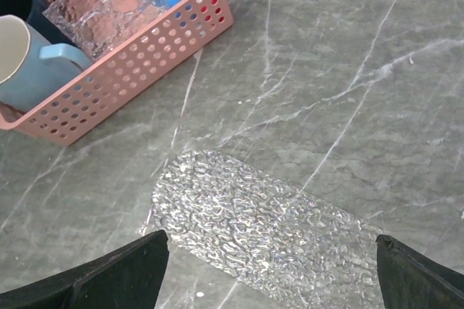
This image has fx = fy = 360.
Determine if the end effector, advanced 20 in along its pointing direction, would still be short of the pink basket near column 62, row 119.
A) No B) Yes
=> A)
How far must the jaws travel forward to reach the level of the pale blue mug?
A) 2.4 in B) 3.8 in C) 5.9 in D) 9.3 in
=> D)
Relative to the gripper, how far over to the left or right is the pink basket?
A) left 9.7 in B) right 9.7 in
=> A)
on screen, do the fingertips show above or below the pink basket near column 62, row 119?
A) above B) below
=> B)
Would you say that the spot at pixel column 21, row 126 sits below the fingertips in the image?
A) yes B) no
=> B)
